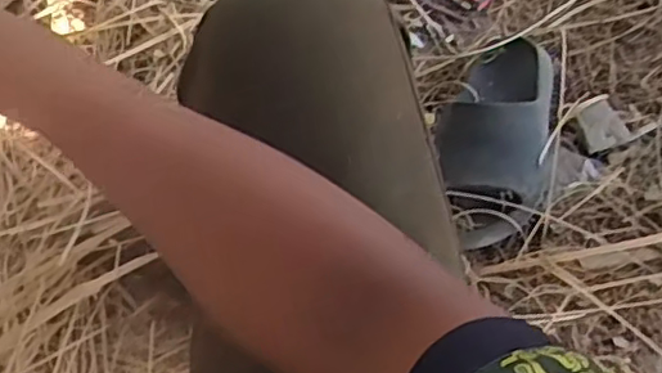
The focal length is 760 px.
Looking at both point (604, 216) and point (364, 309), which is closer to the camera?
point (364, 309)

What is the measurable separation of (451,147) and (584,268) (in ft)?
0.603

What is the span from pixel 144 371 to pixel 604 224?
0.505 metres

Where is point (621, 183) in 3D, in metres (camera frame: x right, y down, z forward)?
(0.306, -0.004, 0.832)

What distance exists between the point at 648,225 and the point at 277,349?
59.9cm

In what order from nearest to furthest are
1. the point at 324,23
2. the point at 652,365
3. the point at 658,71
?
the point at 324,23
the point at 652,365
the point at 658,71

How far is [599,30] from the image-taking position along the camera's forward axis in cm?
92.0

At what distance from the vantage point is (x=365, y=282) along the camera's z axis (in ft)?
0.977

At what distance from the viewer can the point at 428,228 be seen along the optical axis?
39.6 centimetres

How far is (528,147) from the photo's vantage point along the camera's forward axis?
806 millimetres

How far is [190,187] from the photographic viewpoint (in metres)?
0.318

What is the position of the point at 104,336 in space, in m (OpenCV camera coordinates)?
(-0.241, 0.160, 0.799)

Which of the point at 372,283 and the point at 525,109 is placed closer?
the point at 372,283

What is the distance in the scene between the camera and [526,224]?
79.6 cm

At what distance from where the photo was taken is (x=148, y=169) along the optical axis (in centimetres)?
33.2

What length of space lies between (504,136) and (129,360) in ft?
1.487

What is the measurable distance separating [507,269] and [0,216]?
54.6 centimetres

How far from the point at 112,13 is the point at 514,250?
0.567 m

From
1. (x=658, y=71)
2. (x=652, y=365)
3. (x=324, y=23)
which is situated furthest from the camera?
(x=658, y=71)

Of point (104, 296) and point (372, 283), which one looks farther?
point (104, 296)

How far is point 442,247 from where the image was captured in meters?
0.403

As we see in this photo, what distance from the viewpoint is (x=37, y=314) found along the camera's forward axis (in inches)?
29.20

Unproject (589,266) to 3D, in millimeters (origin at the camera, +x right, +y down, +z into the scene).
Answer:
(264, 82, 806)
